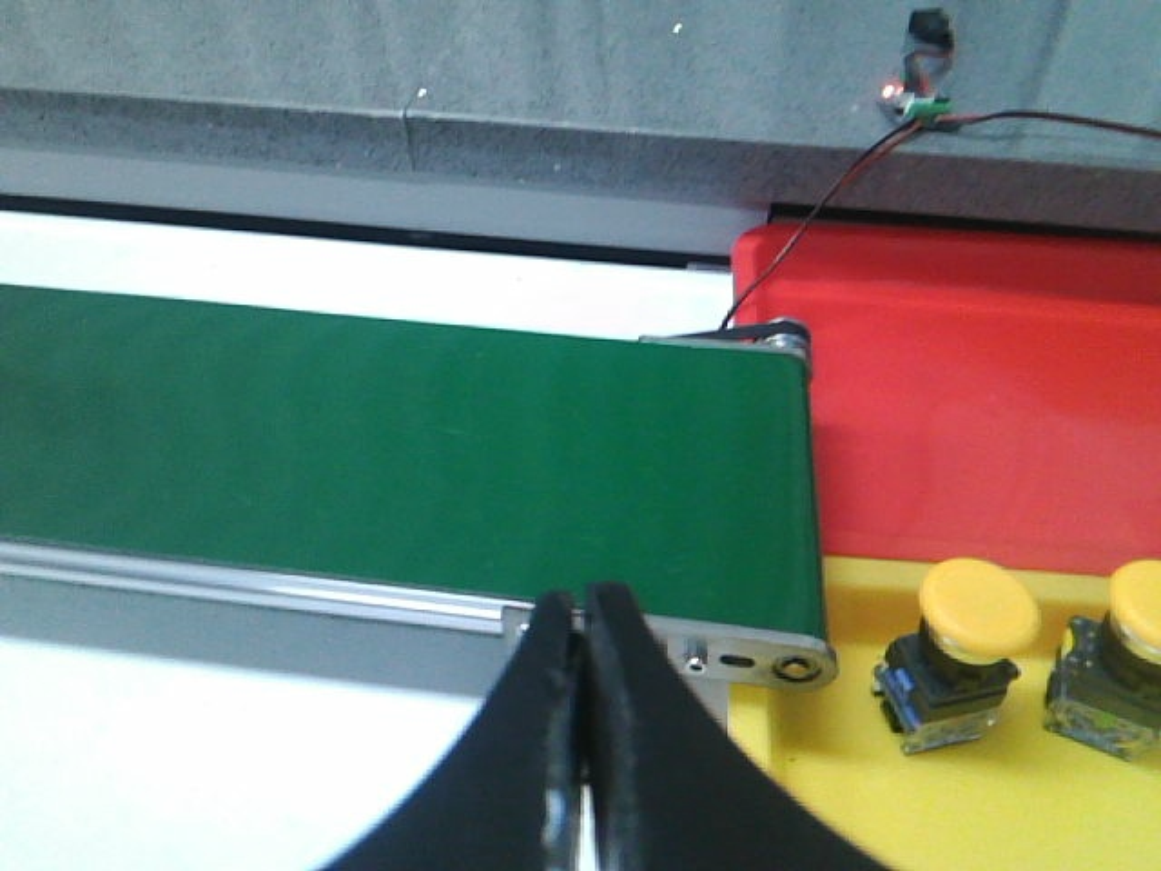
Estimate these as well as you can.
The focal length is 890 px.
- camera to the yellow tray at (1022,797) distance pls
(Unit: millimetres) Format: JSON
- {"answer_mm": 332}
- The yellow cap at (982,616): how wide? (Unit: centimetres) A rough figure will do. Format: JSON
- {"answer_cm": 4}
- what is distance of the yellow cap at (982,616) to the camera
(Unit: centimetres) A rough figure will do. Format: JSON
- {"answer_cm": 30}
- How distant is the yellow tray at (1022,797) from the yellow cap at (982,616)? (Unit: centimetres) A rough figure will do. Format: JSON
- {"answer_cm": 9}
